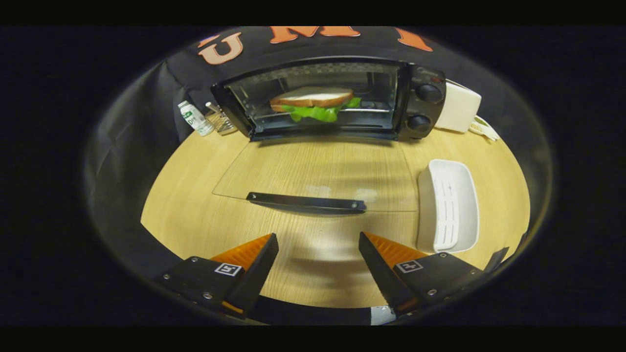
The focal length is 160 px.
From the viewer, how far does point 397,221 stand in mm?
196

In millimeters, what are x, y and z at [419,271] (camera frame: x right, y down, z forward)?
(58, 58, 63)

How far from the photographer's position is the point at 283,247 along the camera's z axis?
21.5cm

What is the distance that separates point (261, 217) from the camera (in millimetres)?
249

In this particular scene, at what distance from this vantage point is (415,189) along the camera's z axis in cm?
20.9

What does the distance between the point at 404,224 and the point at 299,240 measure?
0.498 feet

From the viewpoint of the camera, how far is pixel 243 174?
0.306m

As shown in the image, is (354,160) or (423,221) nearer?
(423,221)

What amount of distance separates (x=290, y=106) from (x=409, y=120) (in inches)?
8.26

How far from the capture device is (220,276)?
2.40 inches

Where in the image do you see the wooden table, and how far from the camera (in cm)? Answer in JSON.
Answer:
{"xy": [195, 195], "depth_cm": 31.5}

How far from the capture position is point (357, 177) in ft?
0.799

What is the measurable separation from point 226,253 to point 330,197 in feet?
0.562

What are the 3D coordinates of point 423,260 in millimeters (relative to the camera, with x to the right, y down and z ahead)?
(68, 57, 73)

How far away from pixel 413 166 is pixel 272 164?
0.255 metres

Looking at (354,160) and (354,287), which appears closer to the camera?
(354,287)

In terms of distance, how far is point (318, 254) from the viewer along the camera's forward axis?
0.659ft

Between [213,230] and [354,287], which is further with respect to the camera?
[213,230]
